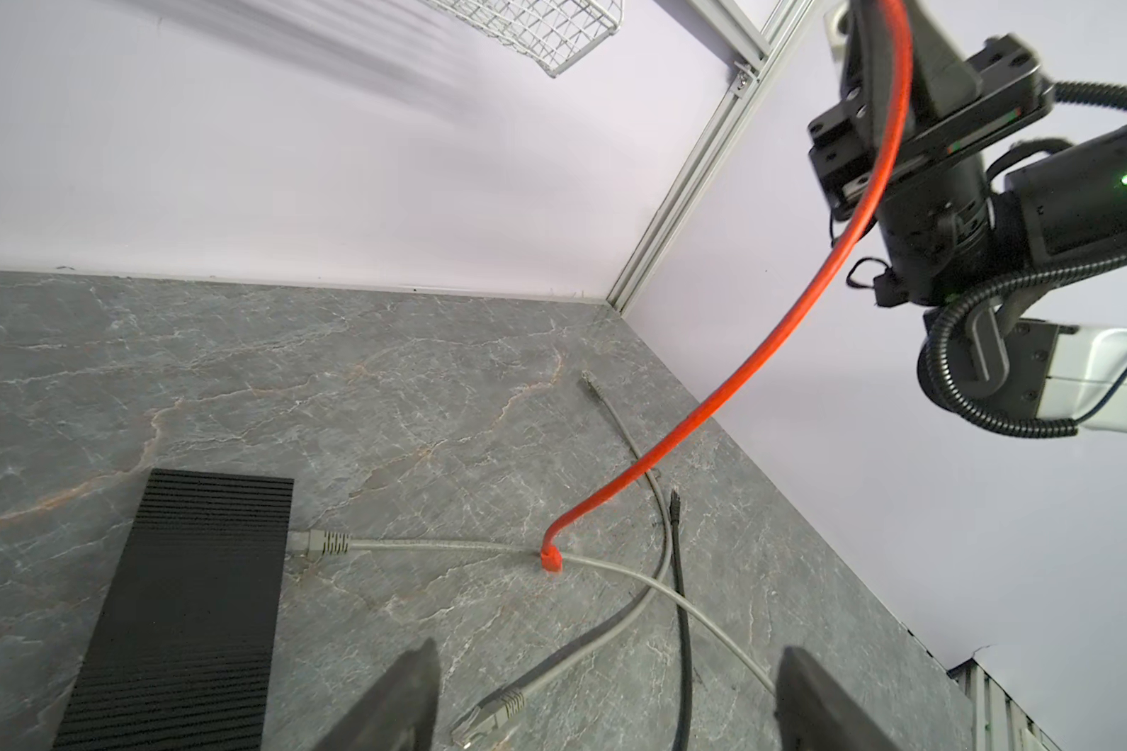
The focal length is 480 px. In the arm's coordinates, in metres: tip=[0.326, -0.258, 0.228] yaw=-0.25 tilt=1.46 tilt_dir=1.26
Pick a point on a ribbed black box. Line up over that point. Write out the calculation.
Ribbed black box: pixel (162, 723)
Where the gripper would land: below the image
Gap right in the image ≈ -0.101 m
Gap up in the image ≈ 0.047 m
Image right, in the arm's axes = (cos(yaw), sin(yaw)) = (cos(-0.25), sin(-0.25)) = (0.969, -0.247)
Image up, in the arm's axes = (-sin(yaw), cos(yaw)) = (0.247, 0.969)
Move = gap right × image right + gap up × image up = -0.101 × (0.969, -0.247) + 0.047 × (0.247, 0.969) = (-0.086, 0.070) m
New position = tip + move = (0.326, -0.258) + (-0.086, 0.070) = (0.240, -0.188) m
Length of the move = √((-0.086)² + 0.070²) = 0.111 m
Lined up to begin with (within 0.02 m)? 0.111 ≥ 0.02, so no
